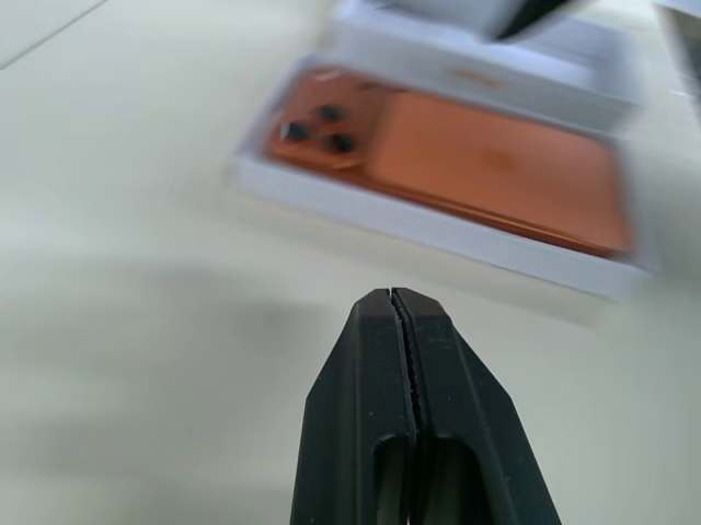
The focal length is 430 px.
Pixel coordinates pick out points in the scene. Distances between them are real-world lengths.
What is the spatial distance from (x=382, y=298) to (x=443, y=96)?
0.165 metres

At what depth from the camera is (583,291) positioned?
18.3 cm

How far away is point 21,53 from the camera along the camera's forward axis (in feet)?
0.716

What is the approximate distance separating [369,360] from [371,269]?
0.349 feet

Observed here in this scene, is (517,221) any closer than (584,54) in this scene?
Yes

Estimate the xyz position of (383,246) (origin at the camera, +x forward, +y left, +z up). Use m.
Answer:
(0.181, -0.014, 0.007)

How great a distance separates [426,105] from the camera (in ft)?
0.699

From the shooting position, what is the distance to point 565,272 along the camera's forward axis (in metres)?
0.181

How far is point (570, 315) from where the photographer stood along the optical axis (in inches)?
6.88

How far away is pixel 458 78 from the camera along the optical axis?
25.5cm

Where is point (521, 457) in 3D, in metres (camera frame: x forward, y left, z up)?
(0.057, -0.023, -0.026)

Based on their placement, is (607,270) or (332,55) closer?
(607,270)

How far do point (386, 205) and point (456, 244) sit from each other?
0.034 m

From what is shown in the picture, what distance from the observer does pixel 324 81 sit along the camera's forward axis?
0.689 feet

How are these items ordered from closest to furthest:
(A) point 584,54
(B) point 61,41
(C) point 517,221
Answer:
(C) point 517,221 < (B) point 61,41 < (A) point 584,54

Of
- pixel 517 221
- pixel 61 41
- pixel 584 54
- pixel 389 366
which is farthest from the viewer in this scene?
pixel 584 54

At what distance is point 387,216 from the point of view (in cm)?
18.1

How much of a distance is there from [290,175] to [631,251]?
14.5 cm

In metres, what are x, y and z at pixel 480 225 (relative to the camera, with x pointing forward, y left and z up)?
(0.175, -0.052, 0.016)

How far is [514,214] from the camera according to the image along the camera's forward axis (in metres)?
0.176

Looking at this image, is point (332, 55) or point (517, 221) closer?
point (517, 221)

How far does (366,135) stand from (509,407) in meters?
0.150

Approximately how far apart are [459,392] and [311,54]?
0.793 ft
